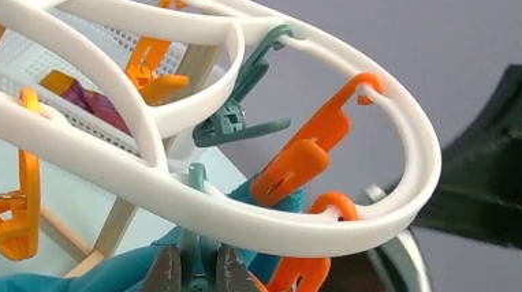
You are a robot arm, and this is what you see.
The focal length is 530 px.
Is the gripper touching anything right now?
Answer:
Yes, its dark fingers are at a grey-teal clip on the white frame.
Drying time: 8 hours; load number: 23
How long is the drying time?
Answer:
8 hours
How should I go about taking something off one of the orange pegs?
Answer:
Squeeze the peg open first
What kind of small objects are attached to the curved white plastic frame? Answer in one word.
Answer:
Clips
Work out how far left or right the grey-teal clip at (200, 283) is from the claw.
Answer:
0.4 cm to the right.
